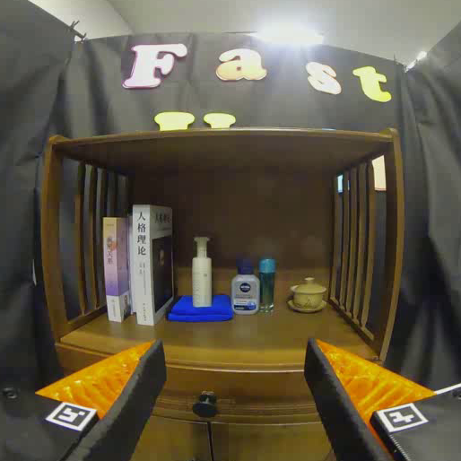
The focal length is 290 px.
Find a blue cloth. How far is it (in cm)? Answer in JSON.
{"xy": [218, 313], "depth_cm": 57.1}
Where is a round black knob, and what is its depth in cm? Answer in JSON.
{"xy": [205, 410], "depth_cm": 33.1}
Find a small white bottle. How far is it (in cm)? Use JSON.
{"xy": [202, 264], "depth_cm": 62.5}
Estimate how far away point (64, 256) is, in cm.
83.8
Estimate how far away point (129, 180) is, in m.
0.71
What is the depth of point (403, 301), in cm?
102.6
